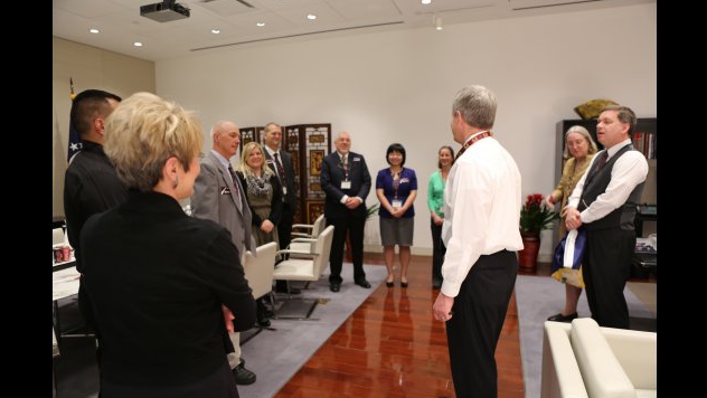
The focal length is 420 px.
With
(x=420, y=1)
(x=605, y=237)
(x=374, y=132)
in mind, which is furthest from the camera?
(x=374, y=132)

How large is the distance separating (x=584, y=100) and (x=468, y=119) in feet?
15.3

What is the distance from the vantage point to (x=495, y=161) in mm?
1835

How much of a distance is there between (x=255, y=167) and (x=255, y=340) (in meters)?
1.53

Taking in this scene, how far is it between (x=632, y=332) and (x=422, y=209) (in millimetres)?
4775

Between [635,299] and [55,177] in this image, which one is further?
[55,177]

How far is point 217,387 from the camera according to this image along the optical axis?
111 centimetres

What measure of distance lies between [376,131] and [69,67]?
16.2ft

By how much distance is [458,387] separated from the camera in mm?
2022

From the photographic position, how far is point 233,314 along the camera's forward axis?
112 centimetres

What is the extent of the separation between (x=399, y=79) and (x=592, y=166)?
3929 mm

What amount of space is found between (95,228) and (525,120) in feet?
19.4

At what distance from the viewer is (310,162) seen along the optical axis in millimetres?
6853

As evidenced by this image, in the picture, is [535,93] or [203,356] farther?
[535,93]

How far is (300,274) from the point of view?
3.81 m

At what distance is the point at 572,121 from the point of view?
17.9ft

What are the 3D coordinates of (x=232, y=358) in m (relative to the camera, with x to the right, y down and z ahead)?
(-0.73, 0.96, 2.56)

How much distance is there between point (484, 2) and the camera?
5199mm

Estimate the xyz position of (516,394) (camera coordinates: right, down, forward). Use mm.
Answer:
(1022, 1225, 2661)

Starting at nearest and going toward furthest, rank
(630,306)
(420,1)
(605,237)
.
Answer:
(605,237)
(630,306)
(420,1)

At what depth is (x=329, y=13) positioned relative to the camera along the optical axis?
18.4 ft

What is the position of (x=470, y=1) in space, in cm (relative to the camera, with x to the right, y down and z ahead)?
(142, -239, 513)

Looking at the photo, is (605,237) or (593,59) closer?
(605,237)
